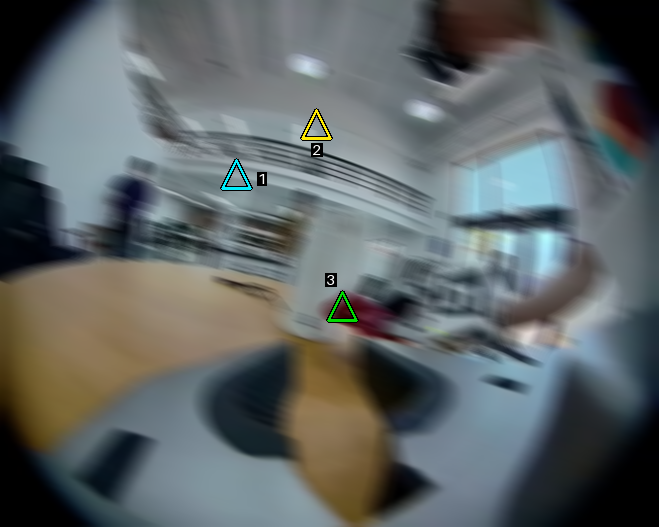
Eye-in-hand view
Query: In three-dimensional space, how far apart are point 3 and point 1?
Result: about 442.0 centimetres
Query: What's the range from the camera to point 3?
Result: about 23.3 centimetres
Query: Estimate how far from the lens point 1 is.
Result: about 321.8 centimetres
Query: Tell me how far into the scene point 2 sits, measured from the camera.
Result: about 369.7 centimetres
